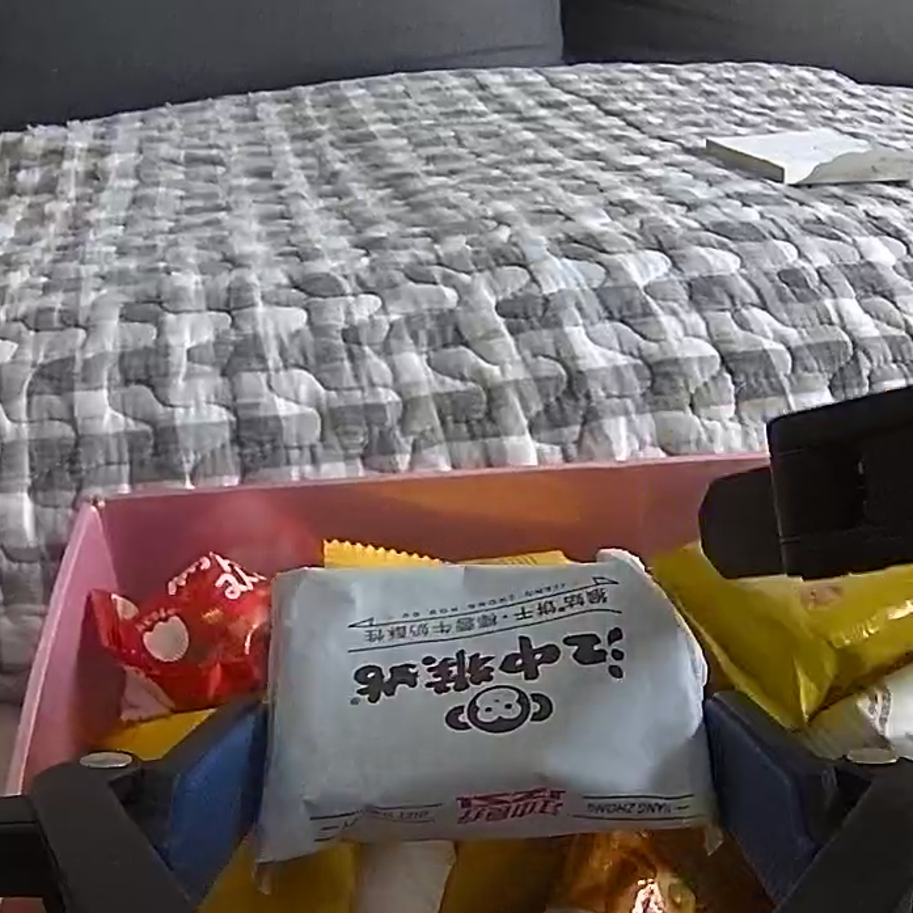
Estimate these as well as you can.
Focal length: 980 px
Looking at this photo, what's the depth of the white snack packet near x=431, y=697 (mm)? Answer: The white snack packet near x=431, y=697 appears at a camera distance of 135 millimetres.
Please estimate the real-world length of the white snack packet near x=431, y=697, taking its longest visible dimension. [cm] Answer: In real life, the white snack packet near x=431, y=697 is about 6 centimetres long.
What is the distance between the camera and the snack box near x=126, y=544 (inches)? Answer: In camera coordinates, the snack box near x=126, y=544 has a depth of 9 inches.
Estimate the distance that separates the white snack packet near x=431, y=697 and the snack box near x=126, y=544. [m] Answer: The white snack packet near x=431, y=697 and the snack box near x=126, y=544 sit about 0.14 metres from each other.
